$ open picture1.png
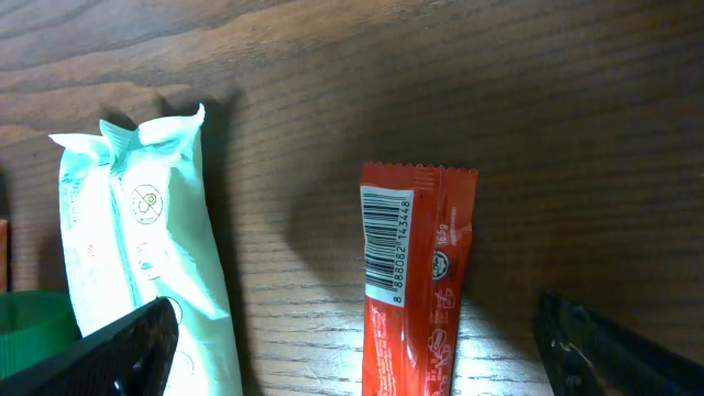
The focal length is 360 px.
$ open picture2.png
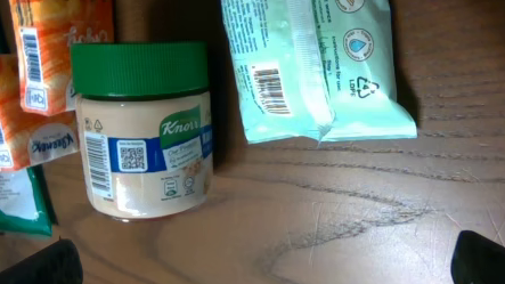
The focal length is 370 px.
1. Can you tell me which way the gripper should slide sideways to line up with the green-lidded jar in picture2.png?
Left.
